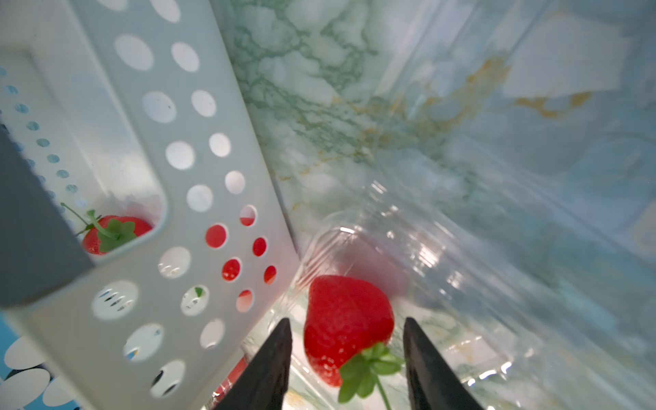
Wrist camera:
The basket seen at 185,127 or the point at 327,161: which one is farther away from the camera? Return JSON. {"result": "point at 327,161"}
Where along the depth axis is the point at 117,314, counting from the camera, in cm? Return JSON. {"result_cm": 5.9}
Tell me the distance from the camera to the point at 415,223. (Unit: cm) Return JSON. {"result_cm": 8.7}
Estimate how far from the lens the container seen at 418,255 is. (Unit: cm) Return JSON. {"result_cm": 9.2}
